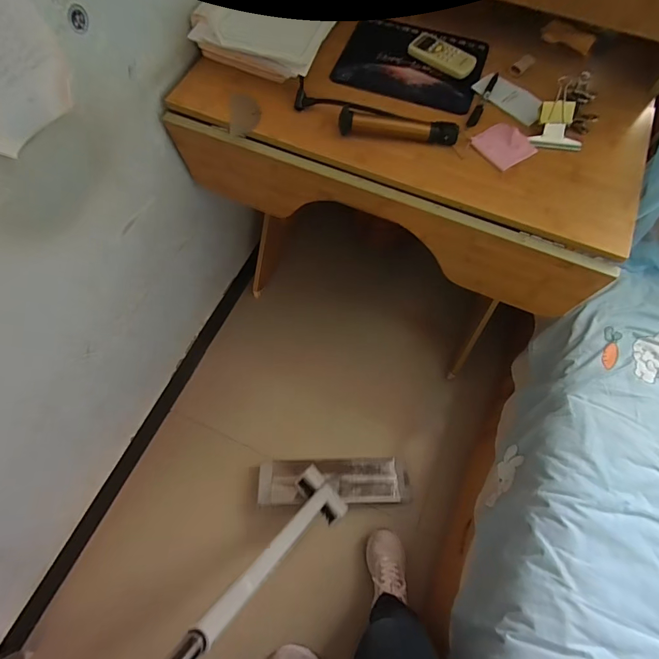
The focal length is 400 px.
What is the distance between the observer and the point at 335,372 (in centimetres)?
144.1

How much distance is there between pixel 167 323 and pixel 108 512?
56.0cm

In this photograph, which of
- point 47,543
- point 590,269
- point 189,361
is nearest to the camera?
point 590,269

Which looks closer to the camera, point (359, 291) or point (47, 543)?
point (47, 543)

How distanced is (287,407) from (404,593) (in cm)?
65.0

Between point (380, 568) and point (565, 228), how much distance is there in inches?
34.84

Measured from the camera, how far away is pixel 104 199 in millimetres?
690

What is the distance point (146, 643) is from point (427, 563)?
76.3cm

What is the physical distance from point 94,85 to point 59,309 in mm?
351

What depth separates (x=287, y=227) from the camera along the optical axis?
1364 millimetres

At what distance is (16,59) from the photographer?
0.48m

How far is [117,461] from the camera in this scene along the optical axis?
1078 millimetres

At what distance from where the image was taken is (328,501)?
0.97m

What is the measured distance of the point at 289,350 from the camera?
1439mm

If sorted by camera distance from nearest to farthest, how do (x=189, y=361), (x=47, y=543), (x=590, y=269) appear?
(x=590, y=269)
(x=47, y=543)
(x=189, y=361)

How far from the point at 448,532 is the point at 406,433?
36.1cm

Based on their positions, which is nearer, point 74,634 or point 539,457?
point 539,457

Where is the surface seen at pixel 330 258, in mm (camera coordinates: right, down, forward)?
(3, -247, 1415)

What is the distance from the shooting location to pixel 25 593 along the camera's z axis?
3.038 feet

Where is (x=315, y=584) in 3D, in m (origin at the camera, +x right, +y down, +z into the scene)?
(-0.036, 0.671, 1.063)

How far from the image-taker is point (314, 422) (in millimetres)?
1404

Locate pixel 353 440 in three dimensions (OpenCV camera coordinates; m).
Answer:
(0.081, 0.382, 1.384)
